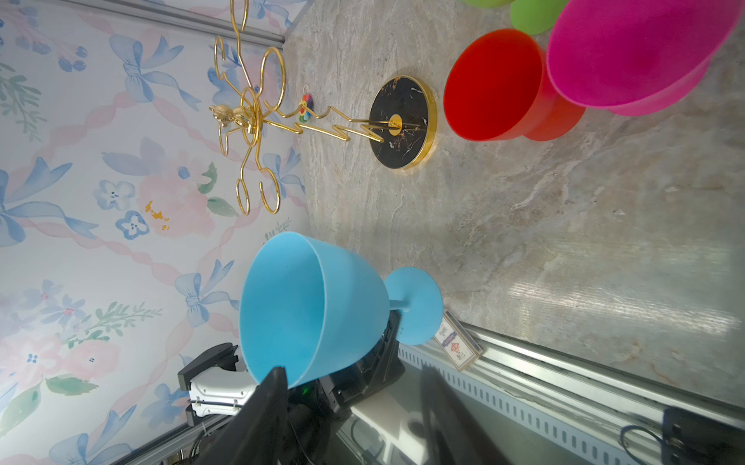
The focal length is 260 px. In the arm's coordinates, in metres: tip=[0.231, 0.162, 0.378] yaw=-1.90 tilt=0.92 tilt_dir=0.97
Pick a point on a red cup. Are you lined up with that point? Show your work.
Red cup: pixel (500, 99)
Where the gripper would land if lowered straight down: (584, 227)
Error right in the picture ≈ -0.074 m
Error up in the picture ≈ 0.134 m
Picture right, in the arm's axes = (cos(yaw), sin(yaw)) = (cos(-1.90), sin(-1.90)) = (-0.323, -0.946)
Picture up, in the arm's axes = (-sin(yaw), cos(yaw)) = (0.946, -0.323)
Move = error right × picture right + error up × picture up = -0.074 × (-0.323, -0.946) + 0.134 × (0.946, -0.323) = (0.151, 0.027) m
Goal = tip + move = (0.231, 0.162) + (0.151, 0.027) = (0.382, 0.189) m
Length of the move = √(0.151² + 0.027²) = 0.153 m
Lined up (within 0.02 m)? 0.153 ≥ 0.02, so no
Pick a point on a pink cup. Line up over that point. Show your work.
Pink cup: pixel (629, 50)
Where the gripper would land if lowered straight down: (584, 227)
Error right in the picture ≈ 0.015 m
Error up in the picture ≈ 0.160 m
Picture right, in the arm's axes = (cos(yaw), sin(yaw)) = (cos(-1.90), sin(-1.90)) = (-0.323, -0.946)
Picture up, in the arm's axes = (-sin(yaw), cos(yaw)) = (0.946, -0.323)
Move = error right × picture right + error up × picture up = 0.015 × (-0.323, -0.946) + 0.160 × (0.946, -0.323) = (0.147, -0.066) m
Goal = tip + move = (0.231, 0.162) + (0.147, -0.066) = (0.378, 0.096) m
Length of the move = √(0.147² + (-0.066)²) = 0.161 m
Lined up before moving (within 0.02 m)? 0.161 ≥ 0.02, so no
